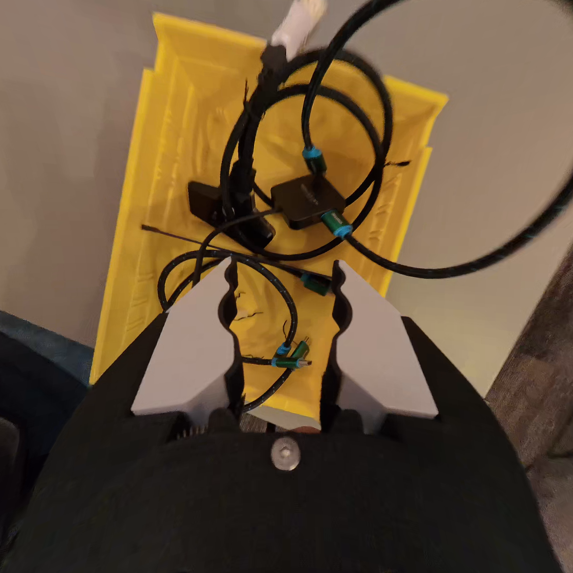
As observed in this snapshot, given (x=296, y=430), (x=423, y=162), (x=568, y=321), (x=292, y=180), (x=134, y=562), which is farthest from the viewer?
(x=568, y=321)

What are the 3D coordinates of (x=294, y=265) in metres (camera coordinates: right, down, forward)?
(0.009, -0.025, 0.288)

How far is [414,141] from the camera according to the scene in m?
0.194

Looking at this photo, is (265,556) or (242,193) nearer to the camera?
(265,556)

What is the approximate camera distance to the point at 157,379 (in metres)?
0.068

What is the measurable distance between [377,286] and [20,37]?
45.8 cm

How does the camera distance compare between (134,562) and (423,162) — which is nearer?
(134,562)

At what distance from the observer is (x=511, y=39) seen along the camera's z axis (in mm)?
258

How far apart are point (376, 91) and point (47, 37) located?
0.362m

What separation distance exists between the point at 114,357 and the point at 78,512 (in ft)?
0.673

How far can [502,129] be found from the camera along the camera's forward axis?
0.270 m

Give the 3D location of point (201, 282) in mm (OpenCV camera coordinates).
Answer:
(-37, -2, 108)

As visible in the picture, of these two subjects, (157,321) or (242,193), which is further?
(242,193)

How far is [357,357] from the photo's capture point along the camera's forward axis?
76 millimetres

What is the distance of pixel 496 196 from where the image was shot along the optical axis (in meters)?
0.278

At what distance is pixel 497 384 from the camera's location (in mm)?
1027

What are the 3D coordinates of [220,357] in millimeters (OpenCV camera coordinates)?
(-20, 21, 75)

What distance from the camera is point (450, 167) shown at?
27.5 cm

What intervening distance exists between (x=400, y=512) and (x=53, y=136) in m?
0.423

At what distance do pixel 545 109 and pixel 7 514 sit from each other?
2.351 ft

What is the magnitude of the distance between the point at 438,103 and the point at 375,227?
0.312 feet

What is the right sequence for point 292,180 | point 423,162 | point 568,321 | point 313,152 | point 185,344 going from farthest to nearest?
point 568,321
point 292,180
point 313,152
point 423,162
point 185,344

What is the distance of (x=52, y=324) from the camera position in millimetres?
302
